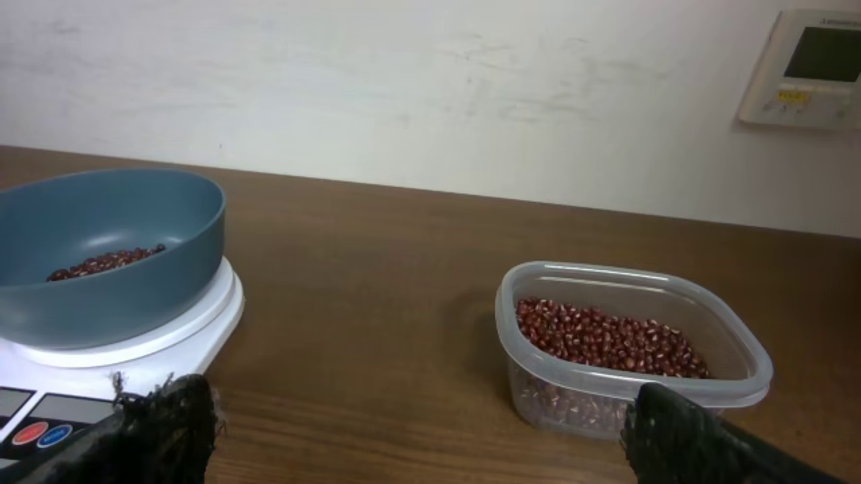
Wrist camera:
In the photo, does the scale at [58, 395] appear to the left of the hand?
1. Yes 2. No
1.
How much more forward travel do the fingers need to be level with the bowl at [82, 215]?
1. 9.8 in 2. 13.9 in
1.
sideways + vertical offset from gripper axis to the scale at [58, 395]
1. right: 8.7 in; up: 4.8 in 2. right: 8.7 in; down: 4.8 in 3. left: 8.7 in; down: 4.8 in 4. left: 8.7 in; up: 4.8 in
3.
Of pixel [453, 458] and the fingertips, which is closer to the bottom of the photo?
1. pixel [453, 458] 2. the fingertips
1.
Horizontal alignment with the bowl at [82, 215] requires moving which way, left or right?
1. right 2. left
2.
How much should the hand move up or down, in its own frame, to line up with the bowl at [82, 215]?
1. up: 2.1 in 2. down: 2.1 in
2.
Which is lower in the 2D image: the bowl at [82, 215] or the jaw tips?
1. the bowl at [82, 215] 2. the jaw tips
2.
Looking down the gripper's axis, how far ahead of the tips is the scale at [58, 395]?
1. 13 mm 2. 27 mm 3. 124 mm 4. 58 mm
3.
